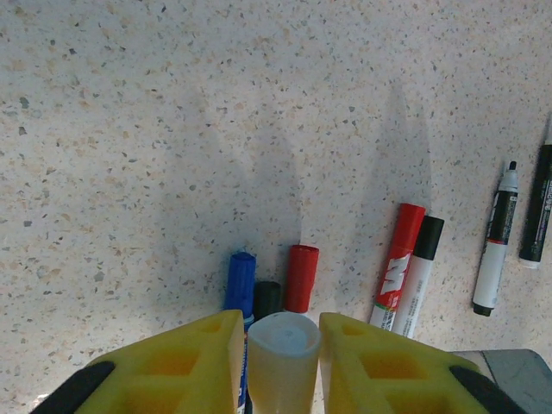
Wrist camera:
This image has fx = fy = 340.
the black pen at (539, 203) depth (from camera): 29.6 centimetres
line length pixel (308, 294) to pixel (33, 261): 14.2 centimetres
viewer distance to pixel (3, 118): 13.8 centimetres
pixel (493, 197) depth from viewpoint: 28.6 centimetres
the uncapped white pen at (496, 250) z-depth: 28.0 centimetres
